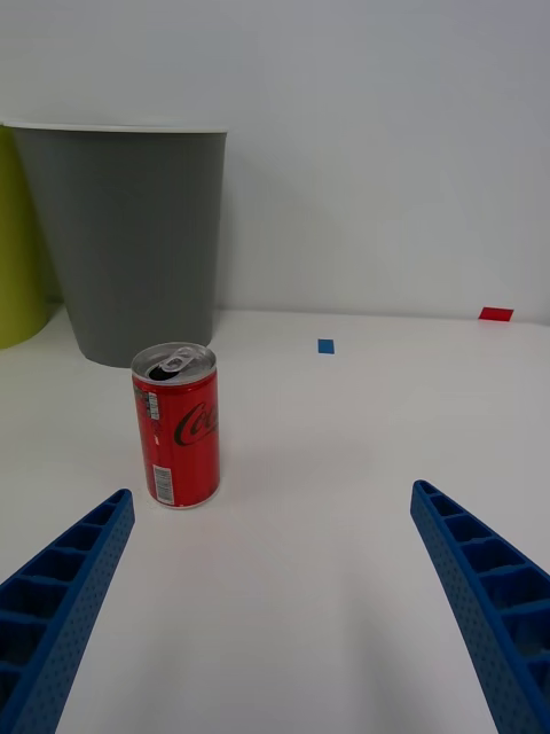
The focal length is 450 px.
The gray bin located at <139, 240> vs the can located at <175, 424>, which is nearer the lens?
The can
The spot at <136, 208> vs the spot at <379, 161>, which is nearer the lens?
The spot at <136, 208>
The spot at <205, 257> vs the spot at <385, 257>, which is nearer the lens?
The spot at <205, 257>
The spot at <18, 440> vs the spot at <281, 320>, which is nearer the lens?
The spot at <18, 440>
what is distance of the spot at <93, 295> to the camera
About 0.437 m
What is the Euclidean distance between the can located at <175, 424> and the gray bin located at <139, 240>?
About 0.216 m
